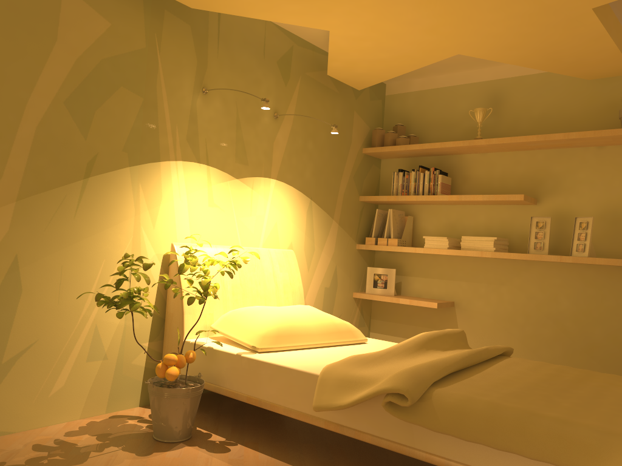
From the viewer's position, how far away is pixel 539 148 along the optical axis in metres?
3.83

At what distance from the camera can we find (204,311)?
2.97 meters

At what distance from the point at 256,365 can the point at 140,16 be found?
6.20 ft

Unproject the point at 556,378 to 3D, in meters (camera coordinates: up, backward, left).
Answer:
(-0.63, -2.32, -1.06)

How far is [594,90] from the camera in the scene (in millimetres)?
3682

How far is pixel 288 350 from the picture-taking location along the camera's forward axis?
9.01 ft

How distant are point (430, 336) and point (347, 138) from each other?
6.61 feet

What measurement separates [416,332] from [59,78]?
317 centimetres

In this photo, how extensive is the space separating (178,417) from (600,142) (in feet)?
10.1

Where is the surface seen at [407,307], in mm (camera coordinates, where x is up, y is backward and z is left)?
(-616, -4462, -797)

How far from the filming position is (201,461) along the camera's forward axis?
223 cm

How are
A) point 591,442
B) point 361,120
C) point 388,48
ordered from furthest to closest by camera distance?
point 361,120 → point 388,48 → point 591,442

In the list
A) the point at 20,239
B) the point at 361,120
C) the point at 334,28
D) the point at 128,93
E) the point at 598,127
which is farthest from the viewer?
the point at 361,120

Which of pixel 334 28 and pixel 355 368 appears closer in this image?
pixel 355 368

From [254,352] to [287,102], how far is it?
1.86m

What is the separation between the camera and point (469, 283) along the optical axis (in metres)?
4.14

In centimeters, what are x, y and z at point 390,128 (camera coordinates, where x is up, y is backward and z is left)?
(91, -467, -69)

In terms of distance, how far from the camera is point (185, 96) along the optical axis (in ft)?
10.0

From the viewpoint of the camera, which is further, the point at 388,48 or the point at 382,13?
the point at 388,48

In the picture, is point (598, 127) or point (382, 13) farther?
point (598, 127)

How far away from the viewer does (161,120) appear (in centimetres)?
294

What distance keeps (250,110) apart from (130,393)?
1835 mm

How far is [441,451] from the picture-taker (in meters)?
1.91
